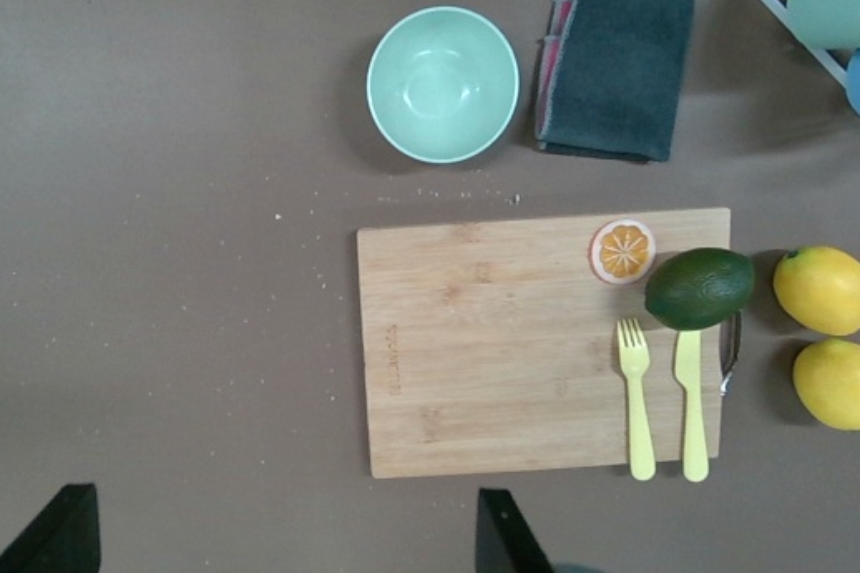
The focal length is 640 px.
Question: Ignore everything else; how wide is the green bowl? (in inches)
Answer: 4.7 inches

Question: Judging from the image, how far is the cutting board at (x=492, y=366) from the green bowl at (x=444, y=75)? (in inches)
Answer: 10.3 inches

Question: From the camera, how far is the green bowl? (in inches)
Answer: 21.4 inches

